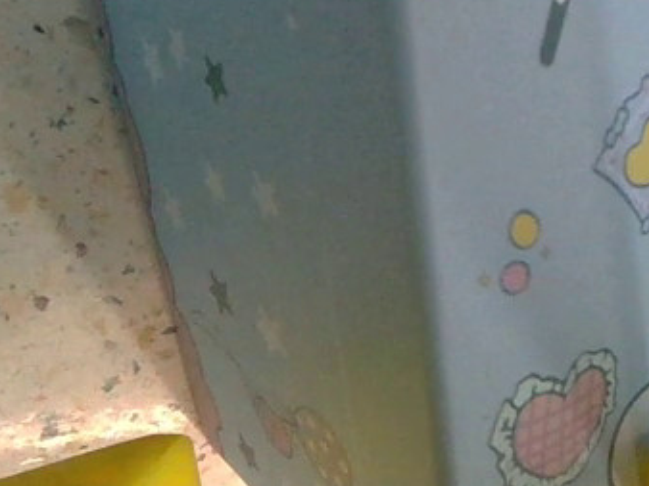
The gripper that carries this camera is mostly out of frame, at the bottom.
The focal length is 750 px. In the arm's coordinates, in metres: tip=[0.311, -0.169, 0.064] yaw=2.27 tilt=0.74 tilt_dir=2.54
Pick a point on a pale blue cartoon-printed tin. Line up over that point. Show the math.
Pale blue cartoon-printed tin: pixel (573, 75)
Spot straight below the gripper: (419, 475)
Error right in the picture ≈ 0.001 m
Error up in the picture ≈ 0.051 m
Picture right, in the arm's axes = (cos(yaw), sin(yaw)) = (cos(2.27), sin(2.27)) = (-0.644, 0.765)
Picture up, in the arm's axes = (-sin(yaw), cos(yaw)) = (-0.765, -0.644)
Move = error right × picture right + error up × picture up = 0.001 × (-0.644, 0.765) + 0.051 × (-0.765, -0.644) = (-0.040, -0.032) m
Target = tip + move = (0.311, -0.169) + (-0.040, -0.032) = (0.271, -0.201) m
Length of the move = √((-0.040)² + (-0.032)²) = 0.051 m
Lined up before moving (within 0.02 m)? 0.051 ≥ 0.02, so no
